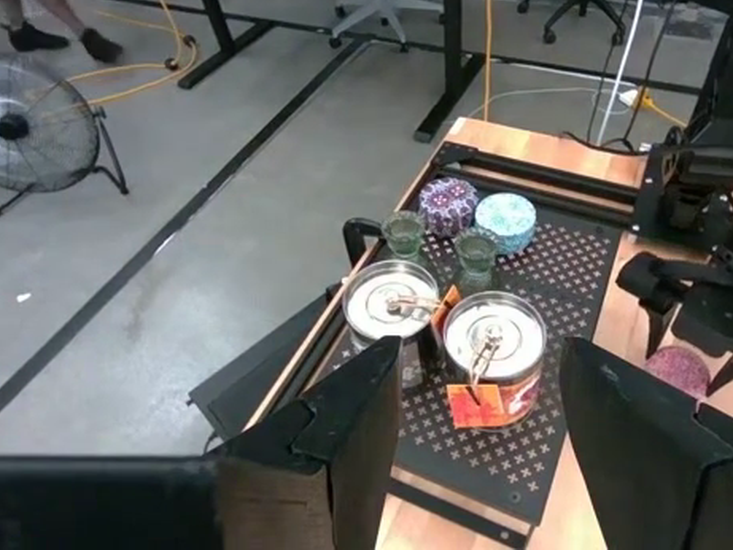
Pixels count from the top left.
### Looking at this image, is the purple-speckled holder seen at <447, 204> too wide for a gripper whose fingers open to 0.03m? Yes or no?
Yes

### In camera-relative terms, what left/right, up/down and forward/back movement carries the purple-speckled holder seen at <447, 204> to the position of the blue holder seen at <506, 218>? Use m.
0.059m to the right, 0.017m down, 0.016m back

